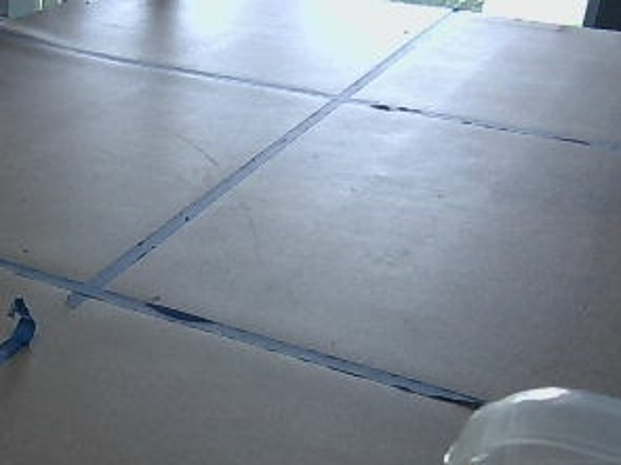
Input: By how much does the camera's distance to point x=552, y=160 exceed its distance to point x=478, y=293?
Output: 21.0 cm
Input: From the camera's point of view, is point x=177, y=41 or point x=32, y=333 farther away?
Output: point x=177, y=41
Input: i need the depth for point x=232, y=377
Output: 46.2 cm
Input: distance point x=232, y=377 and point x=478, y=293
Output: 16.9 cm
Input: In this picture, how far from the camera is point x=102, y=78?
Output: 88.6 cm
